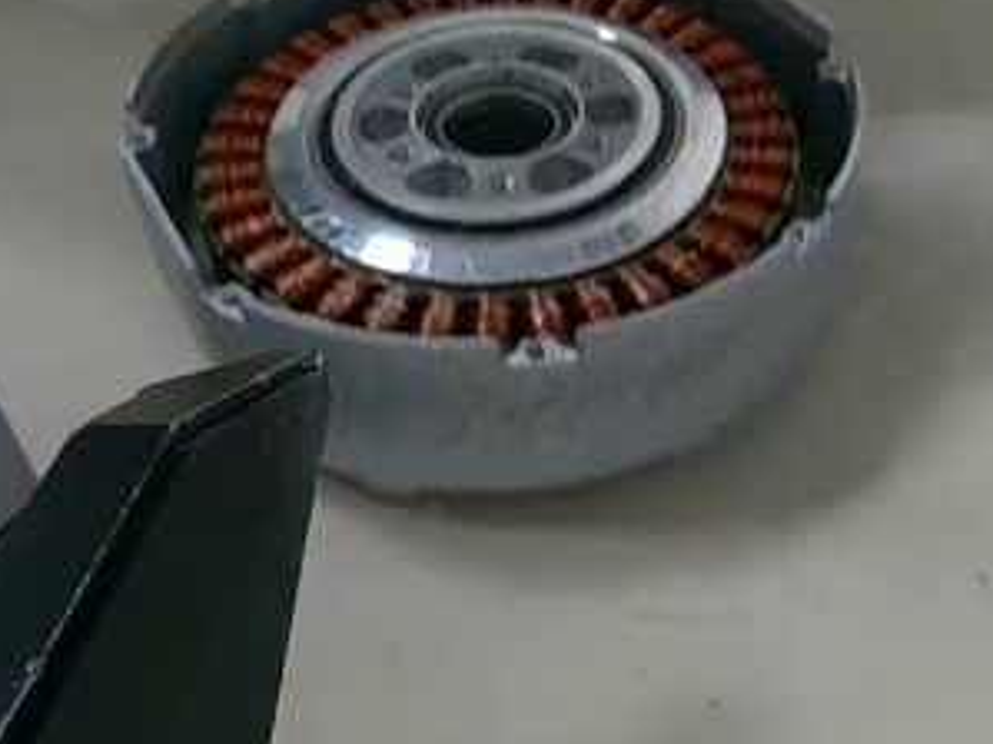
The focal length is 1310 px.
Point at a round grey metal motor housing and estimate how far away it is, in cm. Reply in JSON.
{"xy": [463, 410], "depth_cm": 13.7}
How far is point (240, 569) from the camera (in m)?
0.08
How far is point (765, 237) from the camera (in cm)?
15.6
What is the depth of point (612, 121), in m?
0.17
